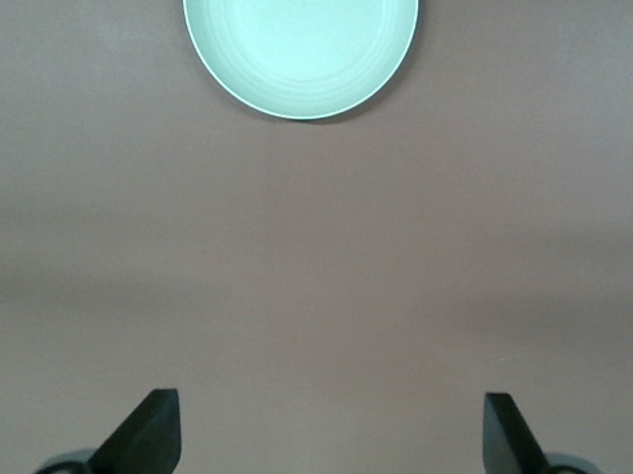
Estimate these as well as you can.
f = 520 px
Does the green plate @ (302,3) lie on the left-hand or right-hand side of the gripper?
left
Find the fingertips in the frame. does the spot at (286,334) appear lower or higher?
higher
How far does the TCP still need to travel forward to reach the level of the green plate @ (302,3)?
about 382 mm
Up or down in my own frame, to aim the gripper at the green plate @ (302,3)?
up
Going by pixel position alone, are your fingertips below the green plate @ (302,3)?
yes
